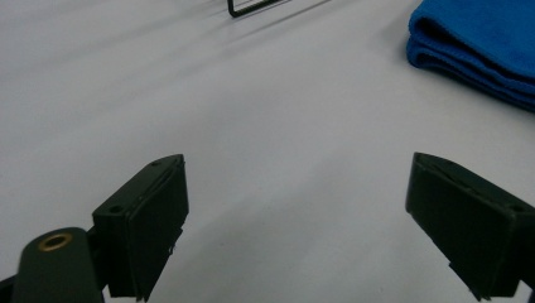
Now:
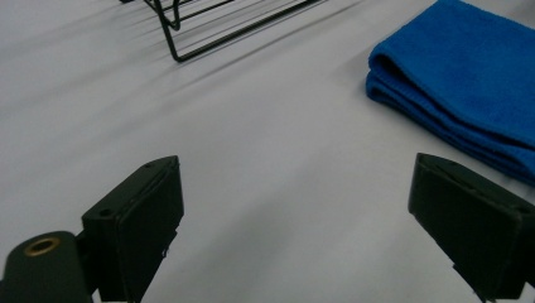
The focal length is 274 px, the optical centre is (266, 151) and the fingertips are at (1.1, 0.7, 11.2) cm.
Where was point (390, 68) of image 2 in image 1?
[433, 32]
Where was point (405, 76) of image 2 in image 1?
[451, 36]
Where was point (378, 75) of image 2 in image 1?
[421, 40]
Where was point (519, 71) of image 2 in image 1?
out of view
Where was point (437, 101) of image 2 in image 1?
[486, 57]
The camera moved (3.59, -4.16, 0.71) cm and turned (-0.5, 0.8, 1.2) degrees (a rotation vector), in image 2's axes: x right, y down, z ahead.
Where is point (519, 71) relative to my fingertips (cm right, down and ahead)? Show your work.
Match in image 1: out of view, so can't triangulate
Depth by eye: about 20.0 cm
Right of the camera = (x - centre x) * depth / focal length = (519 - 266) * 20.0 / 274 = 18.5 cm
Down from the camera = (y - centre y) * depth / focal length = (71 - 151) * 20.0 / 274 = -5.8 cm
Offset = (right, down, depth) - fingertips = (18.5, -5.8, 20.0) - (1.1, 0.7, 11.2) = (17.4, -6.5, 8.8) cm
Between the fingers? no
